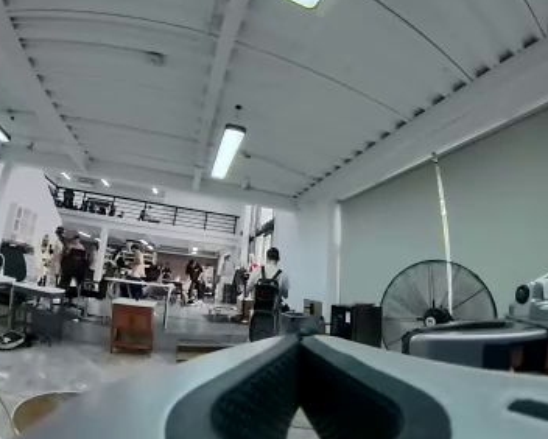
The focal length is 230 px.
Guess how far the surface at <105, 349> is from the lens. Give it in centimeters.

Around 282.3 centimeters.

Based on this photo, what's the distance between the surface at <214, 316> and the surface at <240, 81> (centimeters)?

They're about 498.6 centimeters apart.

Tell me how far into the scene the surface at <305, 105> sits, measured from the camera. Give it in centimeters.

Close to 210.1 centimeters.

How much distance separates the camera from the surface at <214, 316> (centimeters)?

I'd say 525.4 centimeters.

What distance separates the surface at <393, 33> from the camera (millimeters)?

Around 1239 millimeters.

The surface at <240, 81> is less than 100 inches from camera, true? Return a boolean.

true

